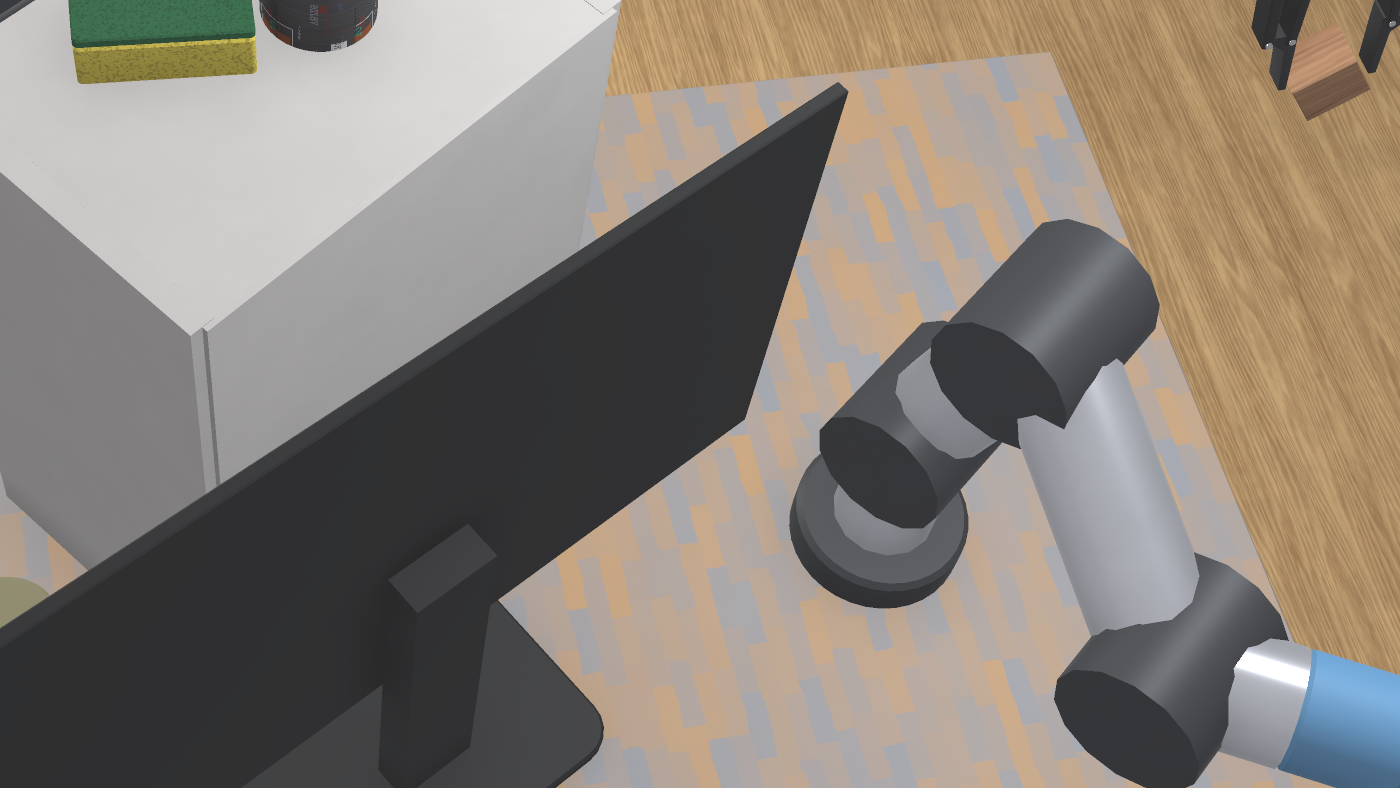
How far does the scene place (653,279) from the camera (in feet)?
3.688

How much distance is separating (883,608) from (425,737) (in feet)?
1.161

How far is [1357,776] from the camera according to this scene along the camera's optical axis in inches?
47.33

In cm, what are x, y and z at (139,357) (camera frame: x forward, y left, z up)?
(111.2, 28.7, 1.9)

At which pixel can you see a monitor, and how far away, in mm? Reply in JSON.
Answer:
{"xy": [414, 526], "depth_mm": 1134}

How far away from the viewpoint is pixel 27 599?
1291mm

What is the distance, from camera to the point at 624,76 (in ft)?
9.401

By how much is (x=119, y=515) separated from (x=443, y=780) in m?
0.266

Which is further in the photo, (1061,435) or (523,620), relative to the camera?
(523,620)

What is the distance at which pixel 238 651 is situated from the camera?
108.7 cm

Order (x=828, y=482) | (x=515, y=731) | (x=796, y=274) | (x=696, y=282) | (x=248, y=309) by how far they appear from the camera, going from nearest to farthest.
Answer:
(x=248, y=309) < (x=696, y=282) < (x=515, y=731) < (x=828, y=482) < (x=796, y=274)

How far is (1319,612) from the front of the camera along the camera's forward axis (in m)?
2.588

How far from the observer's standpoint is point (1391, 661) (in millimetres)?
2567

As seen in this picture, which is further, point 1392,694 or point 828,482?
point 828,482

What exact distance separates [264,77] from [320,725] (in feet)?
1.234

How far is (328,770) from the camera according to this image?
1380mm

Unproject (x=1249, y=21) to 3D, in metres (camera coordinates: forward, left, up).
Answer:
(3.085, -0.782, 0.530)

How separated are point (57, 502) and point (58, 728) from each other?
16.15 inches
